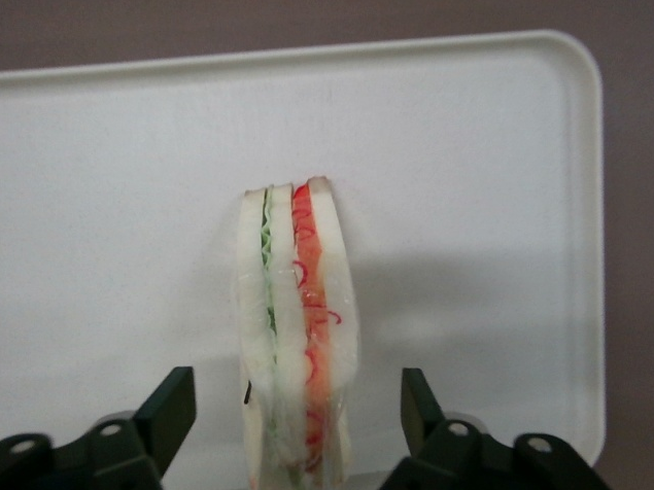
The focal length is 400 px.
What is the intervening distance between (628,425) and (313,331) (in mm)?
225

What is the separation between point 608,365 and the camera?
238 mm

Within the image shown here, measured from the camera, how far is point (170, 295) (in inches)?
8.65

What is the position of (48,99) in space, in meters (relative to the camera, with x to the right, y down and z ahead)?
(-0.143, -0.075, 0.206)

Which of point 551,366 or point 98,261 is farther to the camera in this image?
point 551,366

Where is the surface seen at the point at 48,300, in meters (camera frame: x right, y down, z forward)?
(-0.151, 0.030, 0.217)

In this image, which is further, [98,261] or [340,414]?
[98,261]

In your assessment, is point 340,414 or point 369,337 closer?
point 340,414

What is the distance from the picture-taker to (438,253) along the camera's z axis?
8.87 inches

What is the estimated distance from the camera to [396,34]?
21.3 centimetres

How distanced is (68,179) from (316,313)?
0.509ft

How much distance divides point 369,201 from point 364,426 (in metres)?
0.132

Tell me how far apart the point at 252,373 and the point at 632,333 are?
23.0cm

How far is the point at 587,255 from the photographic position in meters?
0.230

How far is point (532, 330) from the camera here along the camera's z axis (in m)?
0.233

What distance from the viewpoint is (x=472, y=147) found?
0.723 feet

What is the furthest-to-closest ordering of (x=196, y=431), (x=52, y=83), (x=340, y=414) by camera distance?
(x=196, y=431), (x=52, y=83), (x=340, y=414)

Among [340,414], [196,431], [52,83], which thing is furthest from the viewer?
[196,431]

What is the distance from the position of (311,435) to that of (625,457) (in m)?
0.226

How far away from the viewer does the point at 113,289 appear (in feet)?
0.715

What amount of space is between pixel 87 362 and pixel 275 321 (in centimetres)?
13.5

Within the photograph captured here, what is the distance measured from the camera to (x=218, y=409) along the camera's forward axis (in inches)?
8.95

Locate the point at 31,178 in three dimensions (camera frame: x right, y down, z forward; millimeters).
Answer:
(-155, -35, 210)
